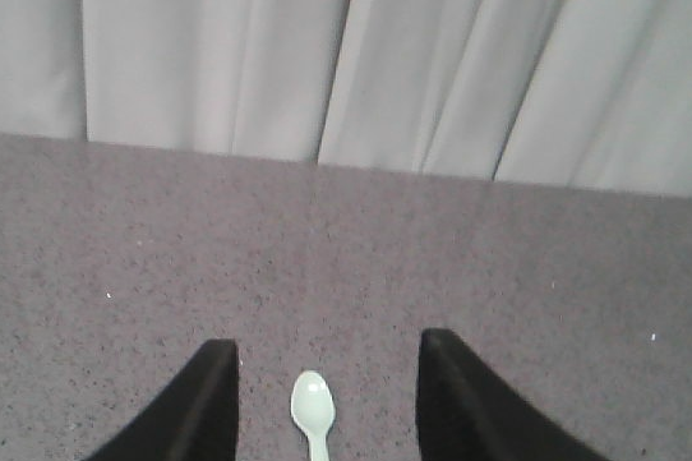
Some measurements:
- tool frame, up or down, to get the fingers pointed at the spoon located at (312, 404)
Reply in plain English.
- For pointing at the spoon located at (312, 404), the required vertical shift in the gripper frame is down.
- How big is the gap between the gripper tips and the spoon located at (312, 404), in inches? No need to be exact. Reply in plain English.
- The distance separating the spoon located at (312, 404) from the fingertips is 15 in.
